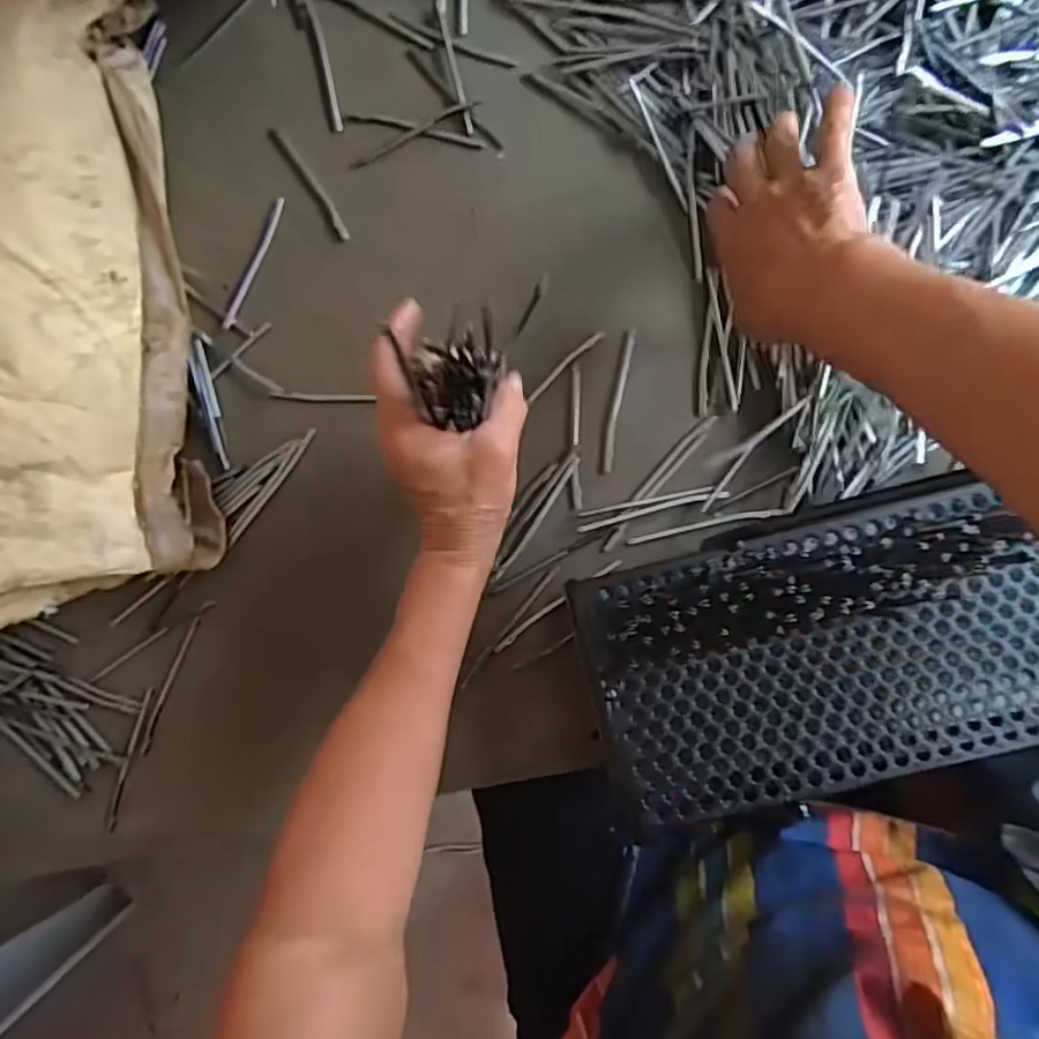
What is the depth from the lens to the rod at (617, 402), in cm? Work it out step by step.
Edges: (629, 330), (602, 475)
Real size across the line of sight ≈ 10.5 cm
Apparent size = √((629 - 602)² + (475 - 330)²) = 147 px
Focal length ≈ 690 px
Distance from the camera = focal length × real size / apparent size = 690 × 10.5 / 147 = 49.3 cm
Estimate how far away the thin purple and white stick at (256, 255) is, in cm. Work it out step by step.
Edges: (283, 197), (225, 329)
Real size across the line of sight ≈ 10.8 cm
Apparent size = √((283 - 225)² + (329 - 197)²) = 144 px
Distance from the camera = focal length × real size / apparent size = 690 × 10.8 / 144 = 51.8 cm
